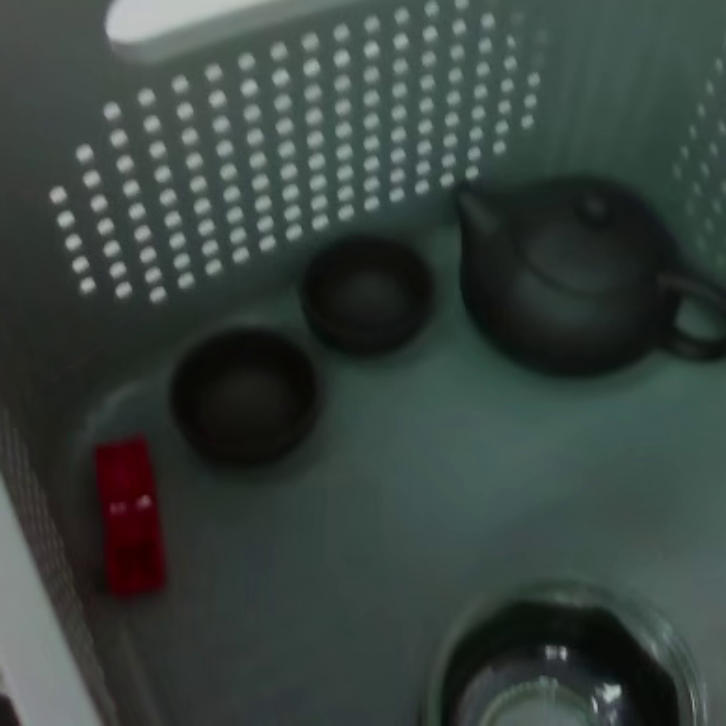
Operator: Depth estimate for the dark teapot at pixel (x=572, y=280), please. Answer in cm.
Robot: About 38.5 cm.
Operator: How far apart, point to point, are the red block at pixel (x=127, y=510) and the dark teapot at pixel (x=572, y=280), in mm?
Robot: About 160 mm.
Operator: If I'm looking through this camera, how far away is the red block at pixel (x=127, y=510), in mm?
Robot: About 353 mm.
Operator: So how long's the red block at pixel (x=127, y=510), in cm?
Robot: About 5.1 cm.
